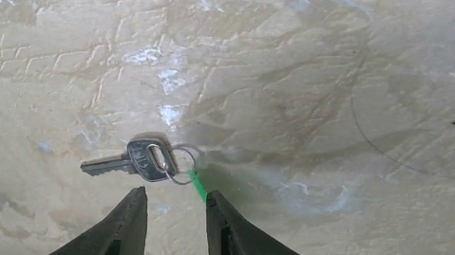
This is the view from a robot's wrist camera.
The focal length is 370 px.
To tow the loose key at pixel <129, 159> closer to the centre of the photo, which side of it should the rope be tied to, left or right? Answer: right
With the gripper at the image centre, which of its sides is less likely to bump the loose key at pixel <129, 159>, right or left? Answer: right
